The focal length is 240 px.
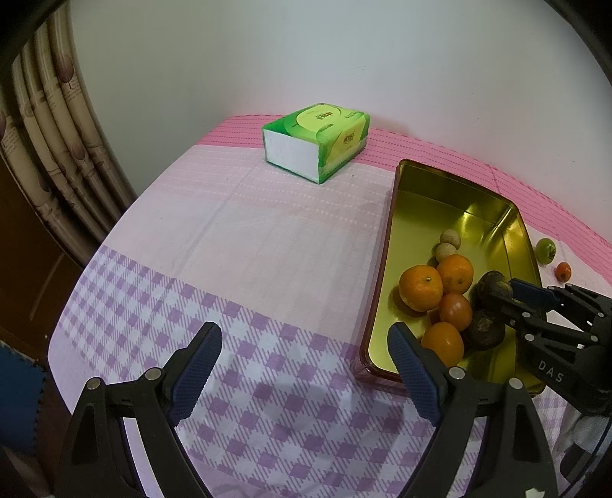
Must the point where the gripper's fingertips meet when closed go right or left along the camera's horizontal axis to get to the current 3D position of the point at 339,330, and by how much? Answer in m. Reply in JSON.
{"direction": "right", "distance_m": 0.028}

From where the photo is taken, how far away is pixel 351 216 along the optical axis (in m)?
0.258

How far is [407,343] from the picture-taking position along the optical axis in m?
0.090

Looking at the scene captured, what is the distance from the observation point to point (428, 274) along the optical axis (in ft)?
0.573

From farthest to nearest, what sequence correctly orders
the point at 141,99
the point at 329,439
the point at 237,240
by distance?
1. the point at 141,99
2. the point at 237,240
3. the point at 329,439

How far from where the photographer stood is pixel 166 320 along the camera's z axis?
18.8 cm

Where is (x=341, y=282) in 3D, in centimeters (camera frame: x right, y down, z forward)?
(3.3, 2.0, 21.2)

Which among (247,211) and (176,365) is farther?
(247,211)

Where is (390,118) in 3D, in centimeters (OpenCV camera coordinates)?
(16.3, -26.7, 37.0)

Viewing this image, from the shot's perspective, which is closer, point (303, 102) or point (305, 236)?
point (305, 236)

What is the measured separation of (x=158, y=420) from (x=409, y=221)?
0.910 ft

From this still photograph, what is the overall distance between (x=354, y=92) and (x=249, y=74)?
0.717ft

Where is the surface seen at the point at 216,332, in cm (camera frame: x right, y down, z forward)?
(-4.2, 3.5, 10.3)

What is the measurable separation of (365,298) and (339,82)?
1.276ft

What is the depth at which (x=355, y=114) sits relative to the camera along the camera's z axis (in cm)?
29.2

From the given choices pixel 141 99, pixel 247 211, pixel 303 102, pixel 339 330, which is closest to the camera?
pixel 339 330

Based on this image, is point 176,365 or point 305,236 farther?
point 305,236

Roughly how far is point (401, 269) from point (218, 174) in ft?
0.907

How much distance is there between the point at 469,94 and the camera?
261mm

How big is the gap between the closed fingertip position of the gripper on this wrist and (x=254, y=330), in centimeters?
7.3

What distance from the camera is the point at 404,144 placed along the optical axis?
36.1 centimetres

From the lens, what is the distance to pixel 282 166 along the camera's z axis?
1.004ft

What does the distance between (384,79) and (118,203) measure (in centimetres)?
110.4

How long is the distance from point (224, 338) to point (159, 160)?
762mm

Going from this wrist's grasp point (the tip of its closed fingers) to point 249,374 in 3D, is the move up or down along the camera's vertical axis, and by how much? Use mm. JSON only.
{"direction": "down", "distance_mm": 54}

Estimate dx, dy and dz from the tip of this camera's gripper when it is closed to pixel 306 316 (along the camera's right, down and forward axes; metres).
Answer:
(0.002, 0.013, 0.063)

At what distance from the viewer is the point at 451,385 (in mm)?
62
